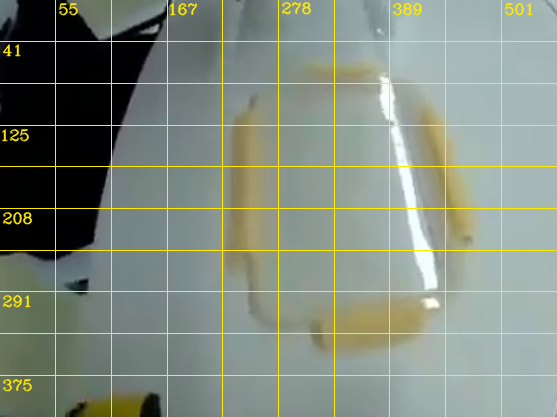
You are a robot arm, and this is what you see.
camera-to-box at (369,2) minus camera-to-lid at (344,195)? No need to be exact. Approximately 0.12 m.
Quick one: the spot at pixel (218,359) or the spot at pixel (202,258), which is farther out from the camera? The spot at pixel (202,258).
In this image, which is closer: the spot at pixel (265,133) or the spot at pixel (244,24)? The spot at pixel (265,133).
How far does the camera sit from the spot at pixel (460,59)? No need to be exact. Approximately 0.31 m.
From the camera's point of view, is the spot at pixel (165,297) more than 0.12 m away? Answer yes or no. Yes.
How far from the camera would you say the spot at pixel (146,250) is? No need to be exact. Approximately 0.24 m.
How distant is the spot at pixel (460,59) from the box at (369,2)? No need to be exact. Approximately 0.13 m.
